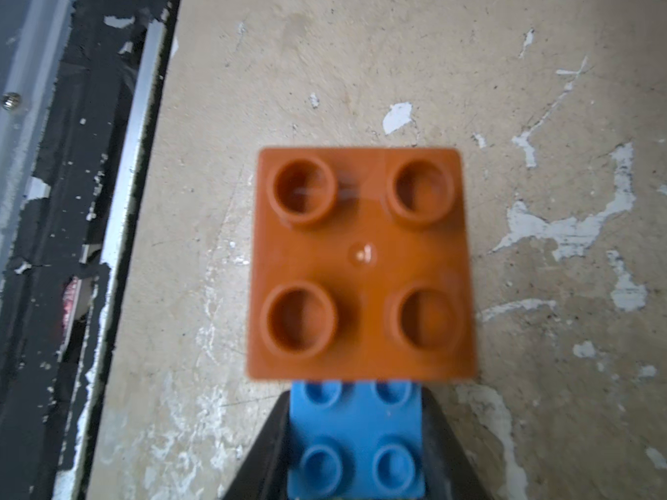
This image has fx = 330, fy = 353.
Q: lateral offset of the orange-brown brick seen at (364, 264) from the end effector's fingertips. Report lengths in mm. Reply in plain English.
Answer: Should be 2 mm to the right.
How big is the gap between the gripper tips and the blue brick seen at (354, 447)? Report lengths in mm. Reply in plain English.
Answer: Around 20 mm to the blue brick seen at (354, 447).
